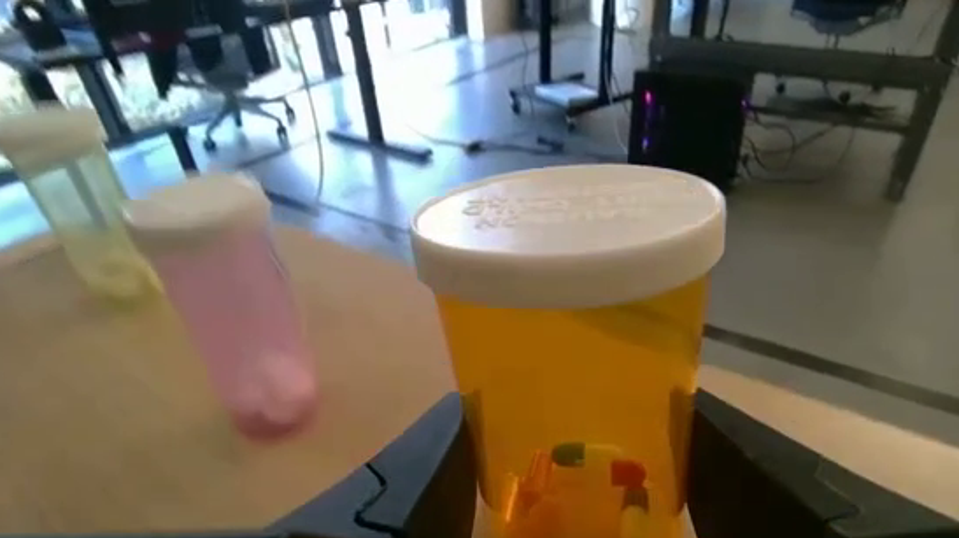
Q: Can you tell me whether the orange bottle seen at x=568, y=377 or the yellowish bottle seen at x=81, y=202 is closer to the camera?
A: Out of the orange bottle seen at x=568, y=377 and the yellowish bottle seen at x=81, y=202, closest to the camera is the orange bottle.
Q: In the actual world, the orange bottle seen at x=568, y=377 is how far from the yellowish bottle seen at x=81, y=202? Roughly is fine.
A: In the real scene, the orange bottle seen at x=568, y=377 and the yellowish bottle seen at x=81, y=202 are separated by 18 cm, point to point.
